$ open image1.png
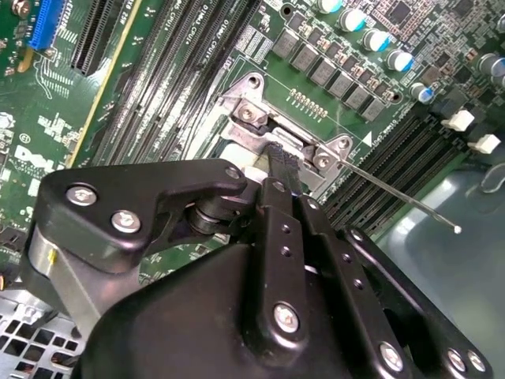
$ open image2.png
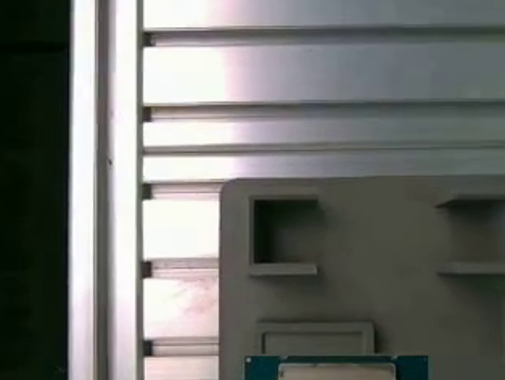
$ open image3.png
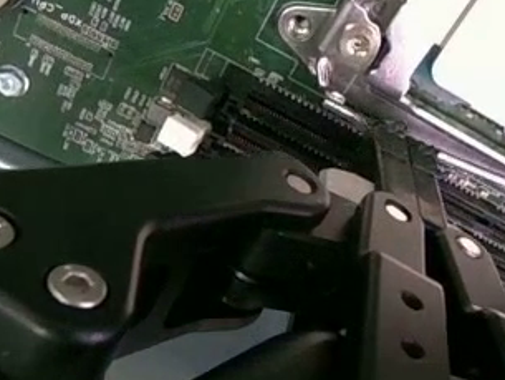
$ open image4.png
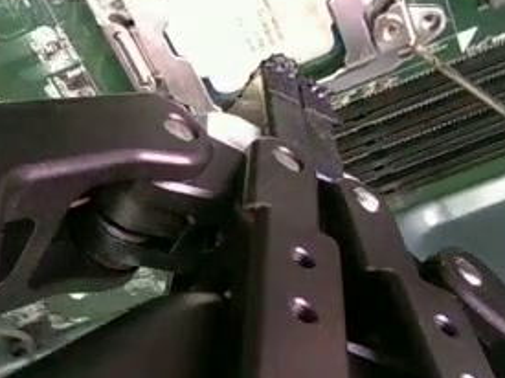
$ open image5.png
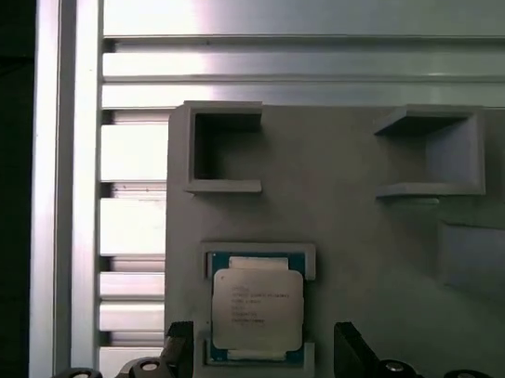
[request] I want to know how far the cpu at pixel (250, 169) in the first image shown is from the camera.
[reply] About 0.137 metres from the camera.
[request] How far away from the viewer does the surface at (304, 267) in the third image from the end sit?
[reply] 0.108 metres.
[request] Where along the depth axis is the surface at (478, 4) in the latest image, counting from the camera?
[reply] Roughly 0.206 metres from the viewpoint.
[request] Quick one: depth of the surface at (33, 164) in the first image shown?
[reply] The depth is 0.166 metres.
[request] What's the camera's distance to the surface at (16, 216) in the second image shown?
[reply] 1.180 metres or so.
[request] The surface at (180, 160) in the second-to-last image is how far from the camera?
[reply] Roughly 0.106 metres.
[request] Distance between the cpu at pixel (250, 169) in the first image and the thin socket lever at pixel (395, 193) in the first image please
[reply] Best guess: 0.090 metres.
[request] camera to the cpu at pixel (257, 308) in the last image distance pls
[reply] Roughly 0.175 metres from the viewpoint.
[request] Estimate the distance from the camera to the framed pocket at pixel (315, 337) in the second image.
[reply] Approximately 0.302 metres.
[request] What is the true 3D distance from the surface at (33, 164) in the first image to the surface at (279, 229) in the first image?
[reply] That's roughly 0.148 metres.
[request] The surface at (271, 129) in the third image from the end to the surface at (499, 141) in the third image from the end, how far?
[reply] Close to 0.055 metres.
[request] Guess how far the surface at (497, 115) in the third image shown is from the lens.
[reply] It's roughly 0.142 metres from the lens.
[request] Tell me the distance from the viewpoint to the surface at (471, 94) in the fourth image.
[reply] It's about 0.229 metres away.
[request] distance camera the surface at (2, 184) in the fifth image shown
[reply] Roughly 1.021 metres.
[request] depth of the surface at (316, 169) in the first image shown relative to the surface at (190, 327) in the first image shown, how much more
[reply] The surface at (316, 169) in the first image shown is 0.106 metres farther back.
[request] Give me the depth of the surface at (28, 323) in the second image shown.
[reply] Maybe 1.157 metres.
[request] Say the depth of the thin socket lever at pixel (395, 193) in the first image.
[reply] Roughly 0.175 metres.
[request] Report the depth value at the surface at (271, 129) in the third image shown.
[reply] 0.159 metres.
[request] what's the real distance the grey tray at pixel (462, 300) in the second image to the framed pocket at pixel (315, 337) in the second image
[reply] About 0.076 metres, straight-line.
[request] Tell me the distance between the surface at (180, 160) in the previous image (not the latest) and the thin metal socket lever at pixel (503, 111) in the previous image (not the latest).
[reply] About 0.150 metres.
